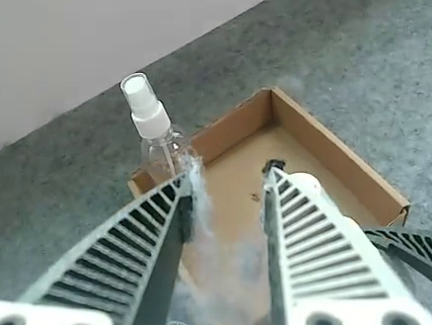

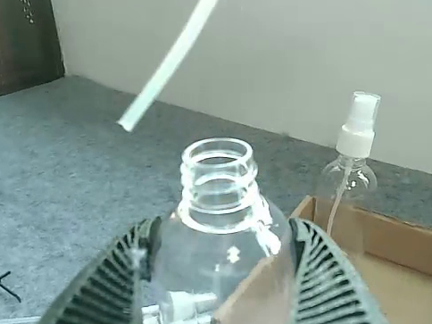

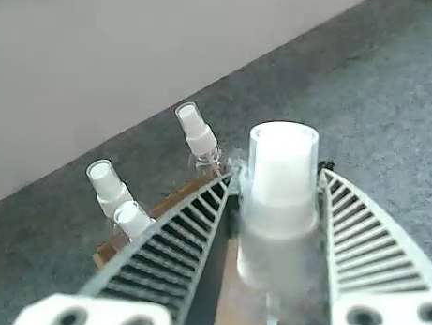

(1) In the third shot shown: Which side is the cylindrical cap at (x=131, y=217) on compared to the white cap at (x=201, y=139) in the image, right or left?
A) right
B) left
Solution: B)
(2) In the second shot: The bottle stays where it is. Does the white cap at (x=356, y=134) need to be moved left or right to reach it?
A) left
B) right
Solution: A)
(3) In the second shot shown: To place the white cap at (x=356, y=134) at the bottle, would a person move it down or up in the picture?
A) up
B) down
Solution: B)
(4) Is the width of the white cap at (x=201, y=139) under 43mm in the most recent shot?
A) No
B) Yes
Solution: B)
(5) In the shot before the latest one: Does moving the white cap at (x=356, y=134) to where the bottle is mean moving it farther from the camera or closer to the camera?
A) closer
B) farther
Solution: A)
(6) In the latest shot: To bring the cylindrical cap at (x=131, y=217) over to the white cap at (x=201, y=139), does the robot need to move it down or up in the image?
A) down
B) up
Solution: B)
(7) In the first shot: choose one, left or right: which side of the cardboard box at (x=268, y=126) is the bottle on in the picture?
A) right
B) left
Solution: B)
